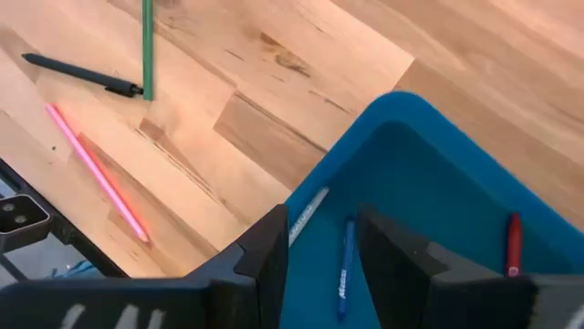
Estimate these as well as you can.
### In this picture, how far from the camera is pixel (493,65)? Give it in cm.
Estimated at 18.9cm.

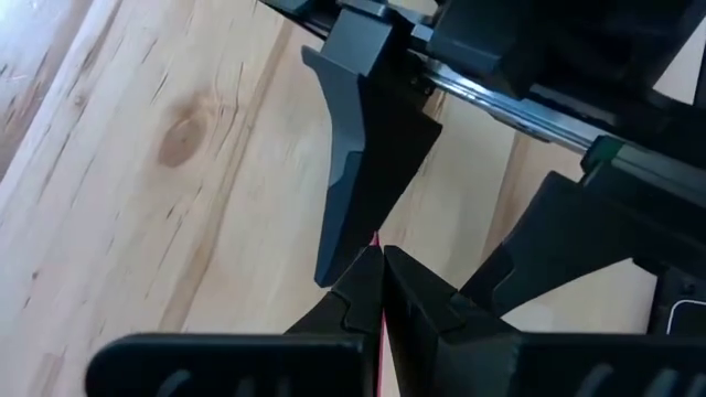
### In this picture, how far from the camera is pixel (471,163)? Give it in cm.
Estimated at 18.2cm.

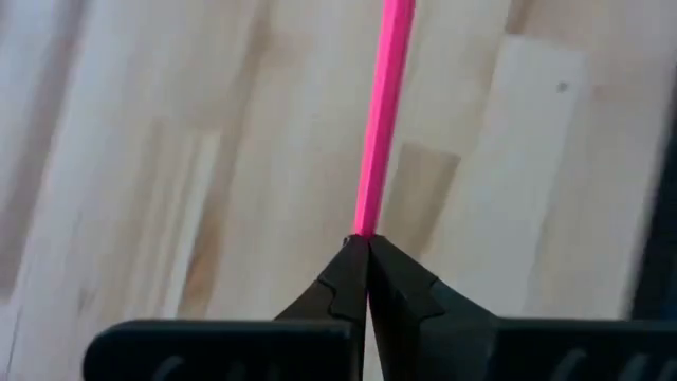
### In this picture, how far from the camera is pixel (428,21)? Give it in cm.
Estimated at 17.9cm.

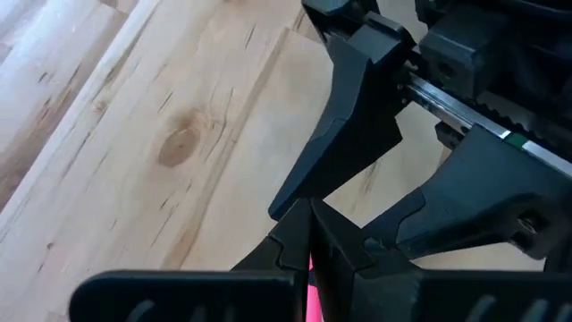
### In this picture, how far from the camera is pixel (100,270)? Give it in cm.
Estimated at 15.6cm.

